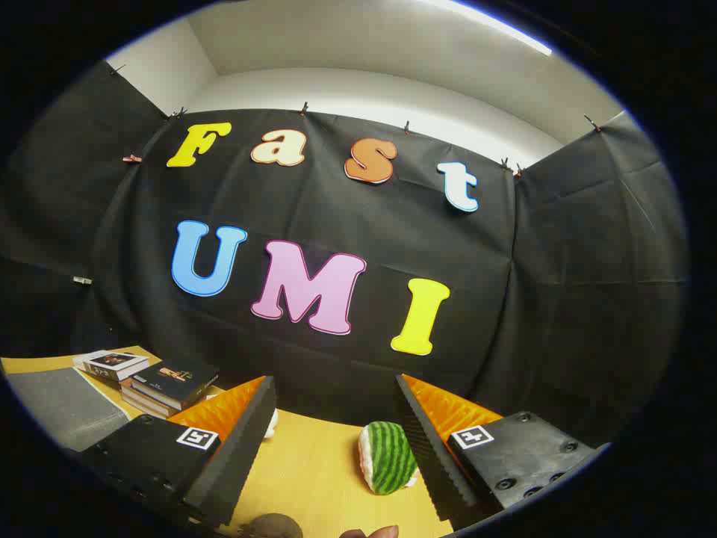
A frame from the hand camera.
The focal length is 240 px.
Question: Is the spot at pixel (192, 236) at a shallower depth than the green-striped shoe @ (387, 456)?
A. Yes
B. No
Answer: B

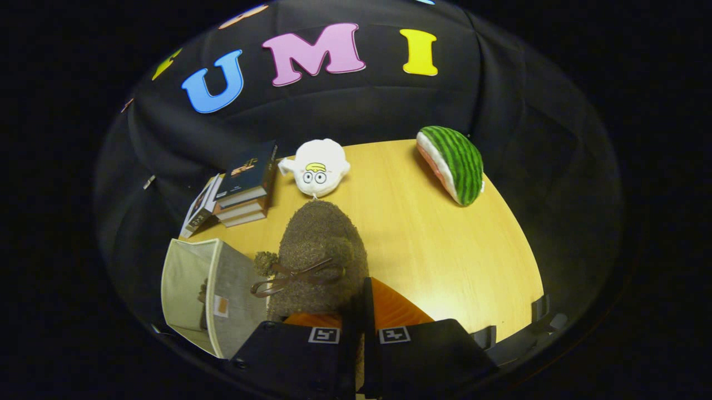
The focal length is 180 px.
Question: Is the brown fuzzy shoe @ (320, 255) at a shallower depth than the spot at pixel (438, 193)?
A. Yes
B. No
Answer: A

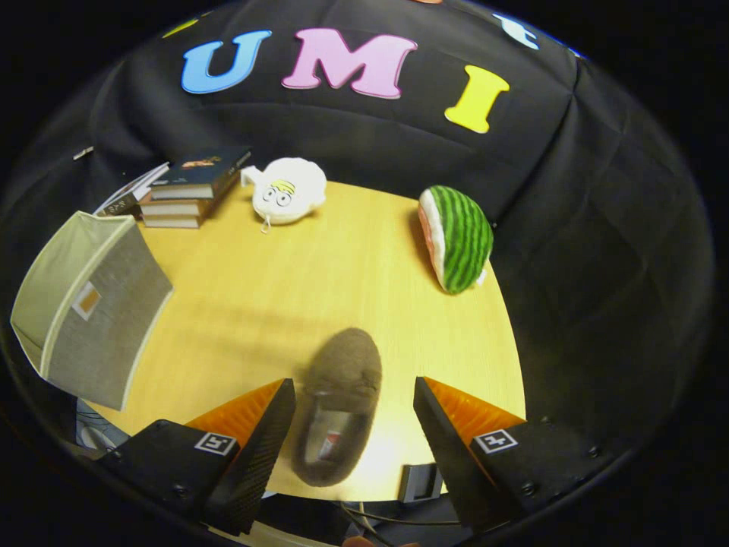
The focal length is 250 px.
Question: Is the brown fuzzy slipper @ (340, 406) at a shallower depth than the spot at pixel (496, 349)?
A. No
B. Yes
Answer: B

